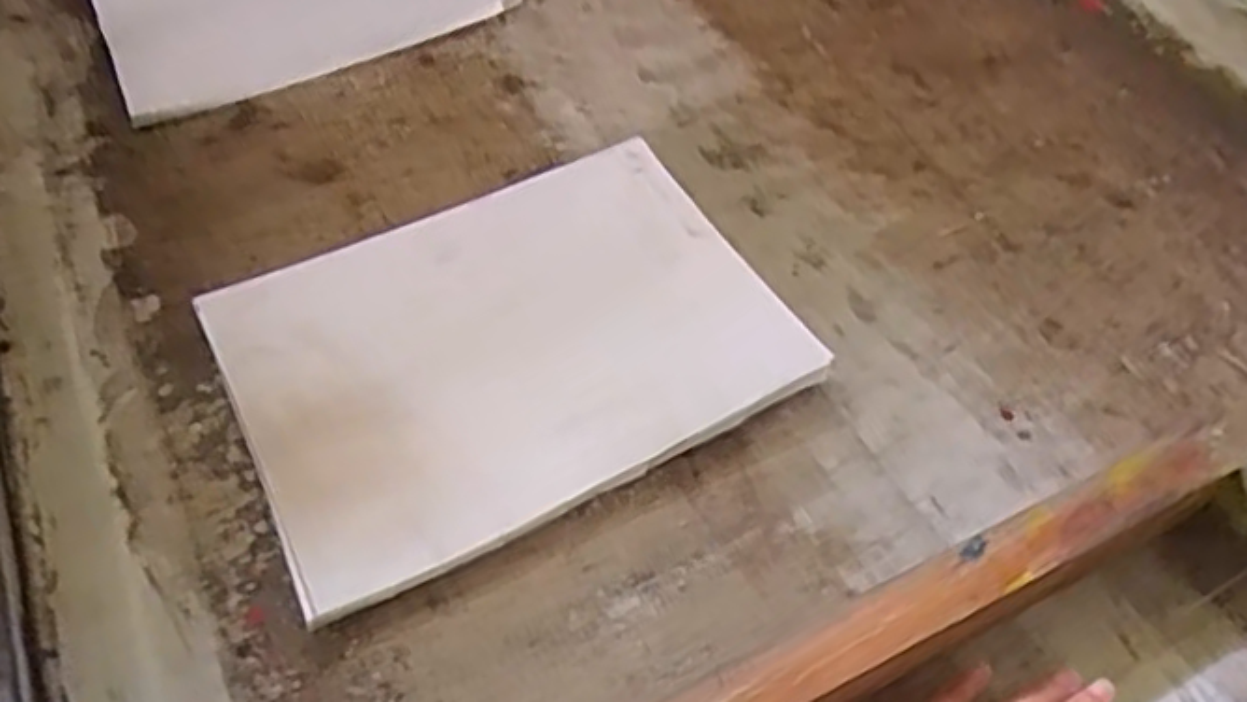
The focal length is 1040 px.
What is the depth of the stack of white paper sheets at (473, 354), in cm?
54.1
